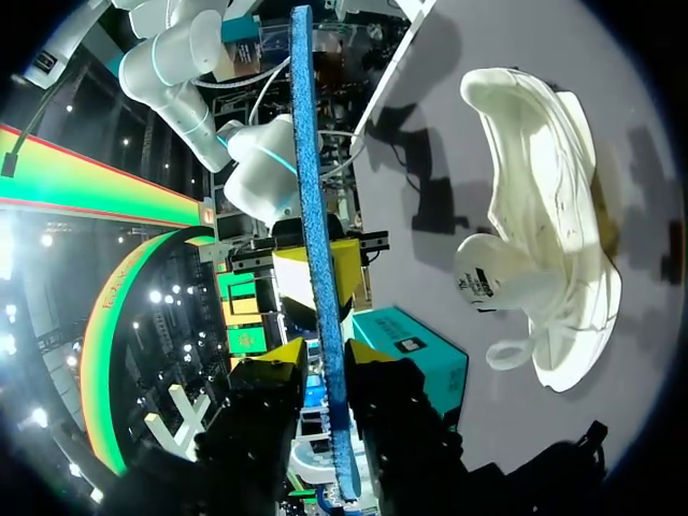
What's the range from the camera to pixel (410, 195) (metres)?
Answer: 0.483 metres
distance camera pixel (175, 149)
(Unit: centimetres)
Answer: 496.7 centimetres
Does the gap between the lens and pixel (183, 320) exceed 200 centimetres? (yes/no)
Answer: Yes
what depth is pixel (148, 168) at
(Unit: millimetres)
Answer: 3984 millimetres
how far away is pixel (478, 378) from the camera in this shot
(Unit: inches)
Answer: 11.4 inches
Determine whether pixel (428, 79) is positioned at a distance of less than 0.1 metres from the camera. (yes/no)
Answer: No
